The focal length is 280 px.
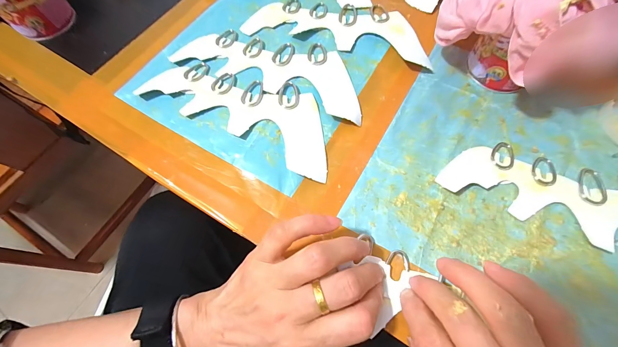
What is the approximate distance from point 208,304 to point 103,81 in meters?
0.27

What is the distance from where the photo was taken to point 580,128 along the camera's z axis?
0.26m

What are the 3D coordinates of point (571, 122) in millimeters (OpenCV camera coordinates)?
(246, -48, 263)

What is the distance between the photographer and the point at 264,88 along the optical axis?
290 mm

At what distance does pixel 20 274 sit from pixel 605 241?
4.668 feet

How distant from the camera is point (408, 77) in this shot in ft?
0.96

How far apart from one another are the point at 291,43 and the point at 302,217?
217 mm

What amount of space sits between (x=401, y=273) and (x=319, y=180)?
100 millimetres

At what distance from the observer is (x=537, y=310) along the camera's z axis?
0.15 metres

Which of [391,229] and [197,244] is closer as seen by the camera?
[391,229]

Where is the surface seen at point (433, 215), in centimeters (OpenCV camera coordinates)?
(10.5, 3.5, 23.5)

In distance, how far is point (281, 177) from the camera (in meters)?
0.26

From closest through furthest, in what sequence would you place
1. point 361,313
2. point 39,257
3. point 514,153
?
point 361,313 < point 514,153 < point 39,257

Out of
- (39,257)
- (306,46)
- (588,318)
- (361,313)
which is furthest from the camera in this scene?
(39,257)

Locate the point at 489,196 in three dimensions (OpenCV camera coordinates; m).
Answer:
(0.155, 0.019, 0.240)

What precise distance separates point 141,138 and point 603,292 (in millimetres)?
406

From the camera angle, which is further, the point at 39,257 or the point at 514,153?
the point at 39,257

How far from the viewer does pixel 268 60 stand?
30.7 cm

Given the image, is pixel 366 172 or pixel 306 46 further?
pixel 306 46

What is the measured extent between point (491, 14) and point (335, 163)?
16.7 centimetres

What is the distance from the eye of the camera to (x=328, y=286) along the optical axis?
17.3cm

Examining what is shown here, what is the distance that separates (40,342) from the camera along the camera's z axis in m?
0.20

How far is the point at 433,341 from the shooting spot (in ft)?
0.53
